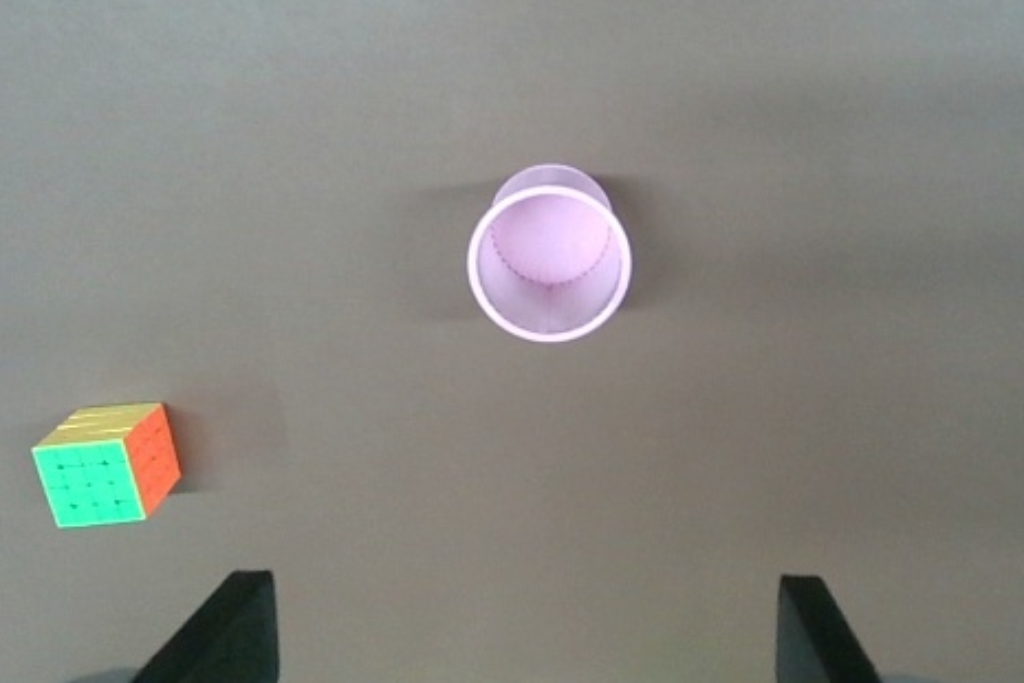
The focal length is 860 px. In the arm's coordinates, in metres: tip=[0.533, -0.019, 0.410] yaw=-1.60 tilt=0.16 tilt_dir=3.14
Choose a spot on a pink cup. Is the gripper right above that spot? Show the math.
Pink cup: at (547, 254)
Going straight down, the gripper lands at: (562, 249)
Gap right in the image ≈ -0.010 m
Gap up in the image ≈ -0.003 m
Image right, in the arm's axes = (cos(yaw), sin(yaw)) = (cos(-1.60), sin(-1.60)) = (-0.029, -1.000)
Image up, in the arm's axes = (-sin(yaw), cos(yaw)) = (1.000, -0.029)
Move = gap right × image right + gap up × image up = -0.010 × (-0.029, -1.000) + (-0.003) × (1.000, -0.029) = (-0.003, 0.010) m
Target = tip + move = (0.533, -0.019) + (-0.003, 0.010) = (0.530, -0.009) m
Distance to move = √((-0.003)² + 0.010²) = 0.010 m
Lined up (within 0.02 m)? 0.010 < 0.02, so yes
